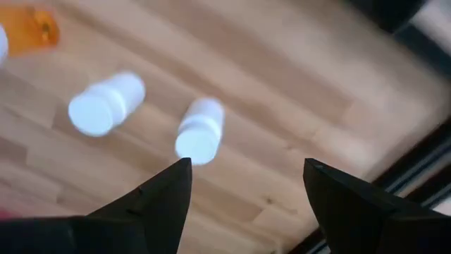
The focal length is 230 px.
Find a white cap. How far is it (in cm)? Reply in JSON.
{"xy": [102, 106], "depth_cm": 17.7}
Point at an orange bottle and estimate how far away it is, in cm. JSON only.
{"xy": [30, 32], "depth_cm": 19.8}
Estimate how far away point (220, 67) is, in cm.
22.9
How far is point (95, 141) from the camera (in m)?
0.276
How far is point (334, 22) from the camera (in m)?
0.206
